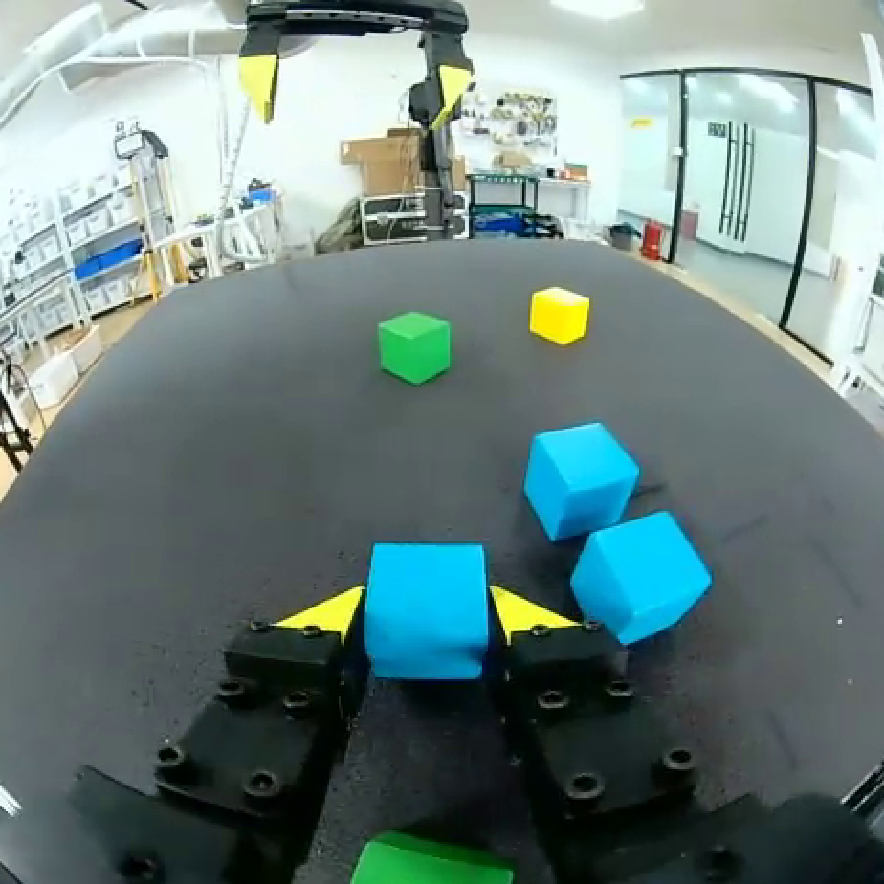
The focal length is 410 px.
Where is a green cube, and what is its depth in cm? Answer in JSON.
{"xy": [414, 339], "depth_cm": 21.5}
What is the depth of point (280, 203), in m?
3.257
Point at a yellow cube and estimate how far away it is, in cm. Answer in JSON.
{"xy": [557, 310], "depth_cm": 25.9}
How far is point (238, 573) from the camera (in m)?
0.133
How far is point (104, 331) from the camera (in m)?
2.728
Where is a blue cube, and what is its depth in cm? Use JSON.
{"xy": [640, 574], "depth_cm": 9.9}
